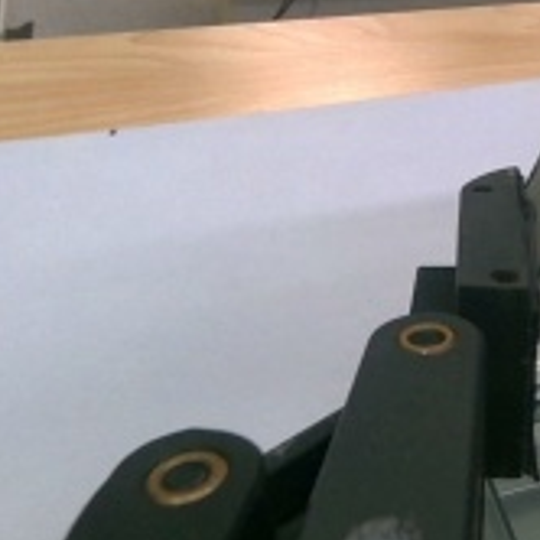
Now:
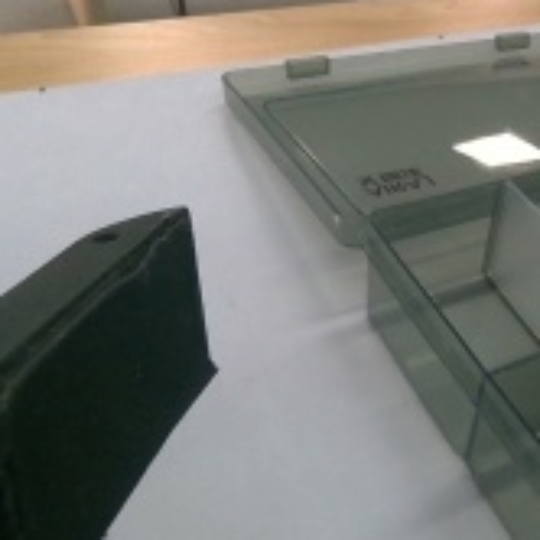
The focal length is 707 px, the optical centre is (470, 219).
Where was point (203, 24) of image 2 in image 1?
[306, 30]
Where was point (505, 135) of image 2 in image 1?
out of view
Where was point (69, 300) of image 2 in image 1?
on the gripper
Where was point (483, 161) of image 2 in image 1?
out of view
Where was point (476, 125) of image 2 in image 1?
out of view
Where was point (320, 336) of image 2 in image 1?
out of view
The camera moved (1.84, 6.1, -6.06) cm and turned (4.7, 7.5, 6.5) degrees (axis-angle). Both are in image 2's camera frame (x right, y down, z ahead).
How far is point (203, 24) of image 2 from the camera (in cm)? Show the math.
In image 1: (306, 30)
Lens distortion: small
Without the rotation = (306, 30) rotated by (-4.7, -7.5, -6.5) degrees = (191, 110)
Parallax in y = 110 - 24 = 86 px
Pixels from centre = 110 - 219 = -109 px
Depth = (focal length · move down - pixels from centre · move ahead) / parallax = (707 · 6.1 - (-109) · (-6.06)) / 86 = (4312.7 - 660.54) / 86 = 3652.16 / 86 = 42.5 cm
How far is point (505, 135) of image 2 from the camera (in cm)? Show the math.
In image 1: out of view, so can't triangulate
Depth ≈ 33.0 cm
